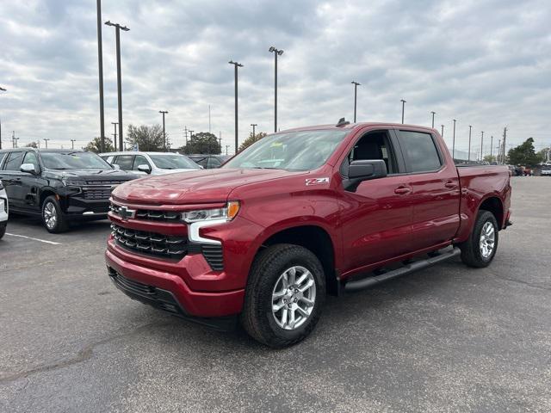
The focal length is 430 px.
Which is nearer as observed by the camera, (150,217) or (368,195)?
(150,217)

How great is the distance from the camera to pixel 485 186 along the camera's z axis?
18.3 ft

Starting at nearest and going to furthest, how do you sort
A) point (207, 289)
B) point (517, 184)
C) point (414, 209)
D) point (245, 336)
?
point (207, 289) → point (245, 336) → point (414, 209) → point (517, 184)

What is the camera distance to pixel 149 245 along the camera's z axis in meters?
3.25

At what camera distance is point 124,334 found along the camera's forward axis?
365 cm

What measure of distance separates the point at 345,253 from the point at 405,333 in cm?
84

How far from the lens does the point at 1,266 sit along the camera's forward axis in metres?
6.01

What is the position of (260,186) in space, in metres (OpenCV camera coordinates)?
(-0.11, -0.15, 3.18)

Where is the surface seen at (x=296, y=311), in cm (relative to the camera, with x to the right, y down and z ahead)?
(17, 84, 344)

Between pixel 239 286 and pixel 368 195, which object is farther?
pixel 368 195

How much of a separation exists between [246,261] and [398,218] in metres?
1.86

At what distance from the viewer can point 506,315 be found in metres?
4.06

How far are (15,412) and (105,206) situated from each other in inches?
249

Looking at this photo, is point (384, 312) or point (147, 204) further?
point (384, 312)

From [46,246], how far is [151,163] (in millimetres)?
4754

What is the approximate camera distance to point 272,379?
9.57 feet

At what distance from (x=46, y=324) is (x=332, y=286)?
2606 mm

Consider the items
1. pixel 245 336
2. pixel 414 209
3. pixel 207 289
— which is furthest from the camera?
pixel 414 209

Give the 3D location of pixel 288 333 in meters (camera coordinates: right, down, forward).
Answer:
(0.10, 0.98, 3.31)

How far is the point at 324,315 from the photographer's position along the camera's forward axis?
4070 millimetres

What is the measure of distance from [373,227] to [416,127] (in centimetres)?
170

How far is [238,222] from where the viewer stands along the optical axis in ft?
9.83

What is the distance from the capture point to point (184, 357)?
324 cm
